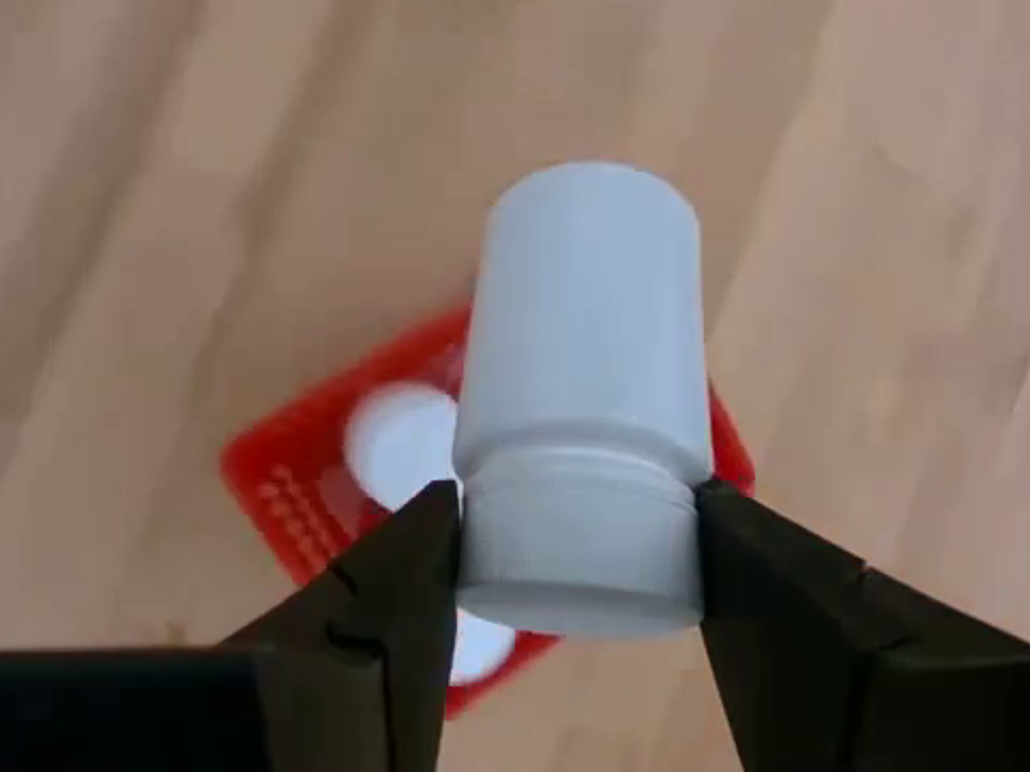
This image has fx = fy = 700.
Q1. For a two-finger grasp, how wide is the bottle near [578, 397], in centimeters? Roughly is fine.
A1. Around 4 cm.

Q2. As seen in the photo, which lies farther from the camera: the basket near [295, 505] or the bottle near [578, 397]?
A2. The basket.

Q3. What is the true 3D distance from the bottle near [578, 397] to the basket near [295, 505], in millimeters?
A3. Around 149 mm.

